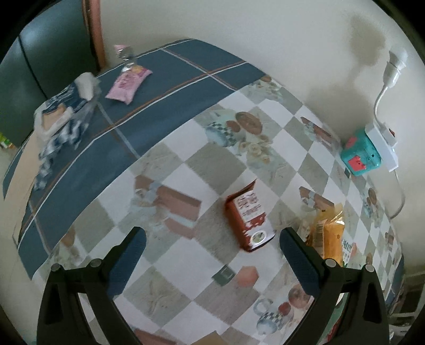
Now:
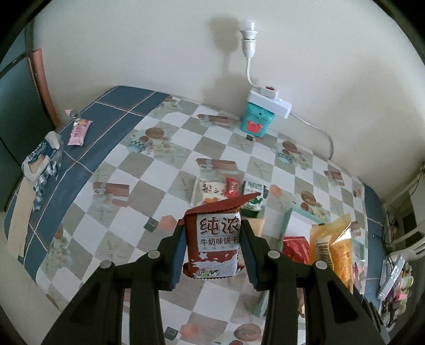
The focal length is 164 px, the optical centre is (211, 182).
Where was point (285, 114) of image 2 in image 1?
[392, 168]
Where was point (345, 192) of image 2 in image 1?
[389, 258]
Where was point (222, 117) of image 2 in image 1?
[326, 133]
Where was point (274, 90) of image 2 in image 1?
[394, 137]
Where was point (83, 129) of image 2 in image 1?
[135, 80]
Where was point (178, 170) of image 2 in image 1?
[277, 198]
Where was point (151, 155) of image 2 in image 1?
[243, 159]
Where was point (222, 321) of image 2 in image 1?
out of view
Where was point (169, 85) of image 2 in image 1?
[269, 61]
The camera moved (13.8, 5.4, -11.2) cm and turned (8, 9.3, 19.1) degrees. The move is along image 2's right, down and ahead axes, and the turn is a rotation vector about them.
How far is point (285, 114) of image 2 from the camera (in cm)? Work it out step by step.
Match in image 1: (392, 168)
Lens distortion: too large to triangulate
Depth by eye: about 36.2 cm
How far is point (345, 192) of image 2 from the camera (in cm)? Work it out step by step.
Match in image 1: (389, 258)
Lens distortion: too large to triangulate
Depth by eye: about 40.7 cm
